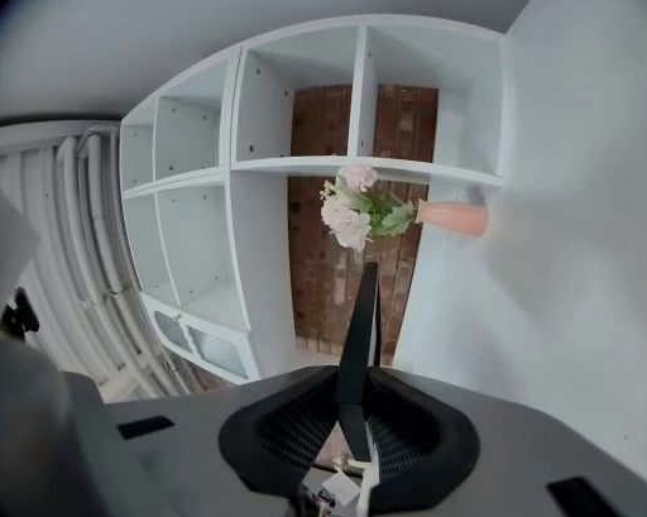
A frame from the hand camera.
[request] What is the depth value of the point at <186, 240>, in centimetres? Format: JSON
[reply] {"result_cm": 59.6}
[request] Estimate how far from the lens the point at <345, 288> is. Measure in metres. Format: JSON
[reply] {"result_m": 0.687}
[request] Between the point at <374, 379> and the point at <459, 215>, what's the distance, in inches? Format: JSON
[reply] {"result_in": 12.0}
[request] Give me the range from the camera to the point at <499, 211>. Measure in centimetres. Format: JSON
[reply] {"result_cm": 21.9}
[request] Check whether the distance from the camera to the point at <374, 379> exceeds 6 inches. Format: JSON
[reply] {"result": false}
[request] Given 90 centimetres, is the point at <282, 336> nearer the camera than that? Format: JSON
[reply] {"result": true}
